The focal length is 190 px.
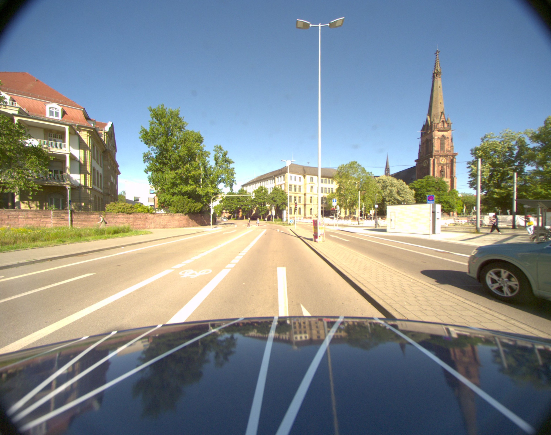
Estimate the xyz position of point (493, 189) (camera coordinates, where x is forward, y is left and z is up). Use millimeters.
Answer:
(38819, -43552, 6069)

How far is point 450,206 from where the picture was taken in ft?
249

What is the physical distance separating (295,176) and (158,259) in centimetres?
7395

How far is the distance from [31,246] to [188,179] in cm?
2402

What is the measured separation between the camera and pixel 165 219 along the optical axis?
91.6 feet

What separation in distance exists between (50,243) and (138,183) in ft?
255

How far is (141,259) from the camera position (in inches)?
334

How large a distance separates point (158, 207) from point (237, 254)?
57646 mm

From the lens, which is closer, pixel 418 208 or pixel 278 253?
pixel 278 253

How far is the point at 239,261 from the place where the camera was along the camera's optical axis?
25.0 feet

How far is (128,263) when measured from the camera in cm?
776

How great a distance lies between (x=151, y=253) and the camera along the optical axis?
33.0ft

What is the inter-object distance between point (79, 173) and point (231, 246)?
33.6 metres

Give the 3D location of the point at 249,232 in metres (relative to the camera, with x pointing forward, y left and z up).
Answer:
(21.99, 3.10, -1.48)

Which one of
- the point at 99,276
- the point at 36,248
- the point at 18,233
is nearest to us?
the point at 99,276

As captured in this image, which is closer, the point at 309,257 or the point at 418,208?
the point at 309,257

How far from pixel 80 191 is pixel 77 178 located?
196cm

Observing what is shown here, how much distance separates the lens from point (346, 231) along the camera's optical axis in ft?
73.9

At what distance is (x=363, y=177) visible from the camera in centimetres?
6076

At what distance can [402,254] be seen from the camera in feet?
28.2

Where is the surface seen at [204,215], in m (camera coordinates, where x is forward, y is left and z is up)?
(36.76, 13.67, 0.82)

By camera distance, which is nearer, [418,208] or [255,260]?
[255,260]

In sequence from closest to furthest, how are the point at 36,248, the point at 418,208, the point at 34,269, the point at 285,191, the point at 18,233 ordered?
the point at 34,269
the point at 36,248
the point at 18,233
the point at 418,208
the point at 285,191
